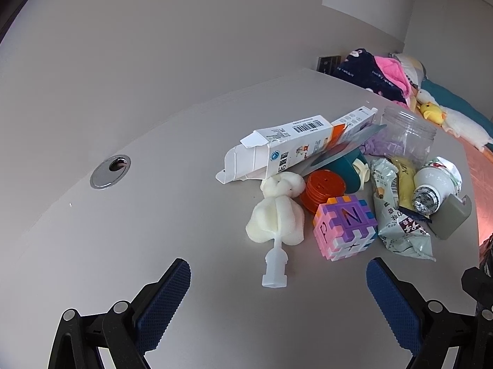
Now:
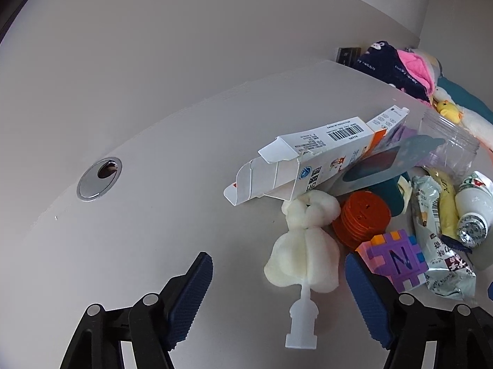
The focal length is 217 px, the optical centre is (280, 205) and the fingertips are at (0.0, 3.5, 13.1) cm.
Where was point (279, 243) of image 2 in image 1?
[256, 207]
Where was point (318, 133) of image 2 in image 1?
[285, 127]
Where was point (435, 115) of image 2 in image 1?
[394, 110]
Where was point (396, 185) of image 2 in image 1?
[351, 165]
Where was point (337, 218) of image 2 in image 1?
[303, 191]
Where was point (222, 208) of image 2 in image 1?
[214, 188]
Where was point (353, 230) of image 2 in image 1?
[313, 197]
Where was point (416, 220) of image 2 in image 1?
[375, 195]
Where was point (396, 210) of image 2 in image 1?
[352, 185]
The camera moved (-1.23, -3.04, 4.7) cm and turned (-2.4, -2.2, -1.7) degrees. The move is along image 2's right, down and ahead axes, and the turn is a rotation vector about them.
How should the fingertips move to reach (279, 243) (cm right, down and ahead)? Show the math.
Match in image 1: (256, 207)
Lens distortion: small
With the camera's turn undone = (256, 207) rotated by (2.4, 2.2, 1.7) degrees = (264, 197)
Shift in y = 197 - 243 = -46 px
Pixels from centre = 197 - 205 = -8 px
Depth = (focal length * move down - pixels from centre * move ahead) / shift = (217 * (-3.04) - (-8) * 4.7) / (-46) = (-659.68 - (-37.6)) / (-46) = -622.08 / (-46) = 13.5 cm
Right of the camera = (x - centre x) * depth / focal length = (279 - 280) * 13.5 / 217 = -0.1 cm
Down from the camera = (y - centre y) * depth / focal length = (243 - 205) * 13.5 / 217 = 2.4 cm
From the fingertips = (right, down, depth) - fingertips = (-0.1, 2.4, 13.5) - (0.0, 3.5, 13.1) = (-0.1, -1.1, 0.4) cm
If I closed now, would that point be between the fingertips? maybe
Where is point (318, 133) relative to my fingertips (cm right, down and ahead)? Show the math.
Match in image 1: (285, 127)
Lens distortion: small
With the camera's turn undone = (285, 127) rotated by (2.4, 2.2, 1.7) degrees = (296, 117)
Shift in x = 296 - 318 = -22 px
Pixels from centre = 296 - 280 = 16 px
Depth = (focal length * move right - pixels from centre * move ahead) / shift = (217 * (-1.23) - 16 * 4.7) / (-22) = (-266.91 - 75.2) / (-22) = -342.11 / (-22) = 15.6 cm
Right of the camera ≈ 2.8 cm
Down from the camera ≈ -5.4 cm
From the fingertips = (right, down, depth) - fingertips = (2.8, -5.4, 15.6) - (0.0, 3.5, 13.1) = (2.8, -8.9, 2.5) cm
If I closed now, would that point be between the fingertips? no
